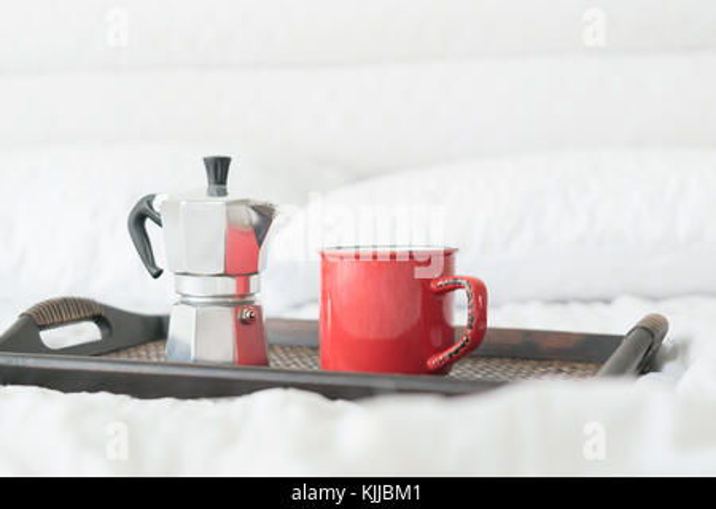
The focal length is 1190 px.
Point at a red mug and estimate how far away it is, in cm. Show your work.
Location: (396, 310)
Edges: (322, 306), (486, 317)
Size in the image = √((486 - 322)² + (317 - 306)²) = 164 px
Real size ≈ 10.5 cm
Depth = focal length × real size / size in the image = 1190 × 10.5 / 164 = 76.2 cm
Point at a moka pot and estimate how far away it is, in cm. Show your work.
Location: (210, 269)
Edges: (204, 161), (225, 363)
Size in the image = √((225 - 204)² + (363 - 161)²) = 203 px
Real size ≈ 13.7 cm
Depth = focal length × real size / size in the image = 1190 × 13.7 / 203 = 80.3 cm
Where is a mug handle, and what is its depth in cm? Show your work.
Location: (473, 318)
Edges: (454, 363), (470, 277)
Size in the image = √((470 - 454)² + (363 - 277)²) = 87 px
Real size ≈ 5.5 cm
Depth = focal length × real size / size in the image = 1190 × 5.5 / 87 = 75.2 cm
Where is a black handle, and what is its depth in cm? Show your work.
Location: (142, 234)
Edges: (142, 199), (153, 277)
Size in the image = √((153 - 142)² + (277 - 199)²) = 79 px
Real size ≈ 5.5 cm
Depth = focal length × real size / size in the image = 1190 × 5.5 / 79 = 82.8 cm
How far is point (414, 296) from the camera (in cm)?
75.5
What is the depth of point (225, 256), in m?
0.80
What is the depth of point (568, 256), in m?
1.11
